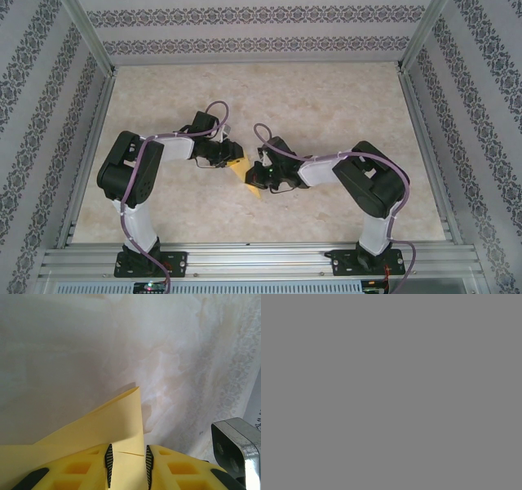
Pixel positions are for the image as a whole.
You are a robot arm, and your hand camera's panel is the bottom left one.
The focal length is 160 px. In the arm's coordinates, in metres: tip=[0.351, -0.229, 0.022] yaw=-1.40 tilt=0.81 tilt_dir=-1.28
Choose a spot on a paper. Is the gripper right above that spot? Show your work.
Paper: pixel (110, 421)
Going straight down, the gripper lands at: (118, 445)
Offset right in the image ≈ -0.006 m
Offset up in the image ≈ 0.019 m
Image right, in the arm's axes = (cos(yaw), sin(yaw)) = (cos(-1.40), sin(-1.40)) = (0.170, -0.985)
Image up, in the arm's axes = (-sin(yaw), cos(yaw)) = (0.985, 0.170)
Move = offset right × image right + offset up × image up = -0.006 × (0.170, -0.985) + 0.019 × (0.985, 0.170) = (0.018, 0.009) m
Goal = tip + move = (0.351, -0.229) + (0.018, 0.009) = (0.369, -0.220) m
Distance to move = √(0.018² + 0.009²) = 0.02012 m
Lined up (within 0.02 m)? 0.02012 ≥ 0.02, so no
